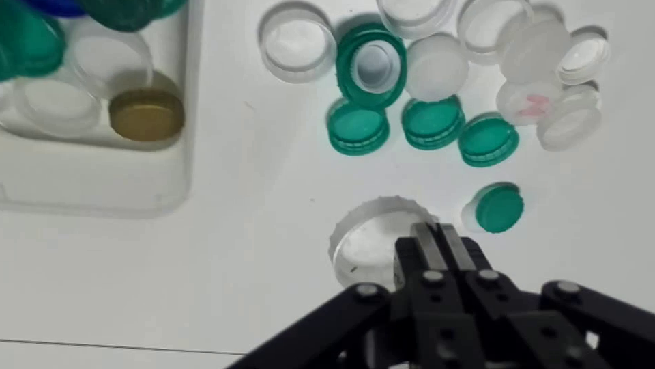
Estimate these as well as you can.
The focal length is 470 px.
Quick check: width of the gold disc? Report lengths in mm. 38
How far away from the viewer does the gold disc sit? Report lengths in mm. 253
